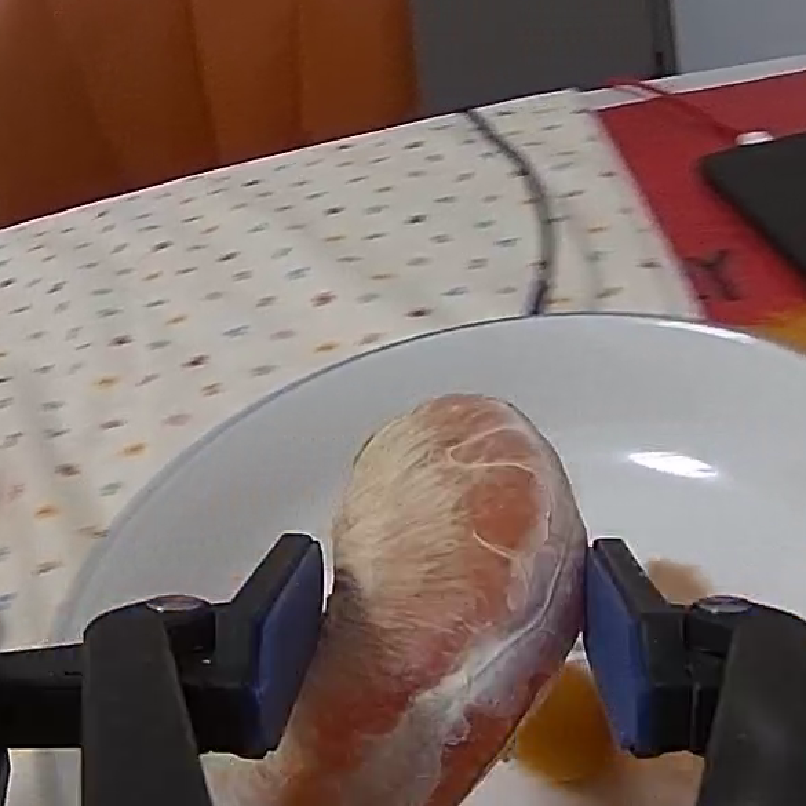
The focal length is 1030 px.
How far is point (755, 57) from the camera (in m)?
1.58
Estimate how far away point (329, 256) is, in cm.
44.0
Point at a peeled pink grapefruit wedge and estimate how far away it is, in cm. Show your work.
Location: (449, 616)
Opposite edges: (327, 602), (553, 679)
Size in the image = √((553 − 327)² + (679 − 602)²) = 239 px
Physical size ≈ 3.0 cm
Distance from the camera = focal length × physical size / size in the image = 1030 × 3.0 / 239 = 12.9 cm
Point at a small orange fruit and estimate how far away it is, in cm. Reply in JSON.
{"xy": [568, 730], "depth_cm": 19.8}
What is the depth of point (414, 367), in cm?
29.5
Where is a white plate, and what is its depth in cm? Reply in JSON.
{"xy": [735, 425], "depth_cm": 26.1}
